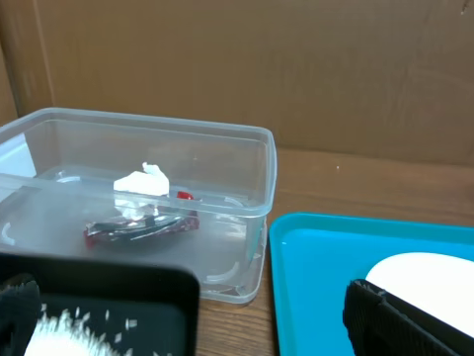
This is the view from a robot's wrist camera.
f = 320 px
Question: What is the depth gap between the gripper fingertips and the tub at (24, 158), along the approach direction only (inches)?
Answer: 12.1

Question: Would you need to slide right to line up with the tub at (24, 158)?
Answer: No.

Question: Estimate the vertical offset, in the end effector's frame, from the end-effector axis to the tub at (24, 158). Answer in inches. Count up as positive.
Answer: -3.3

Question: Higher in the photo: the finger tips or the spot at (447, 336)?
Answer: The finger tips.

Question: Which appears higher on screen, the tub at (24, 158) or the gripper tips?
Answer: The tub at (24, 158).

